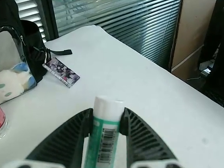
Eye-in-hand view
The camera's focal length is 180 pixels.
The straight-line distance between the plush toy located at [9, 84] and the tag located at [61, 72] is 0.13 m.
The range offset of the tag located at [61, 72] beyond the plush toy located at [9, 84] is 0.09 m.
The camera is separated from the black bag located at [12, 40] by 0.39 m.
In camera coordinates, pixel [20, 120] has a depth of 0.42 m.
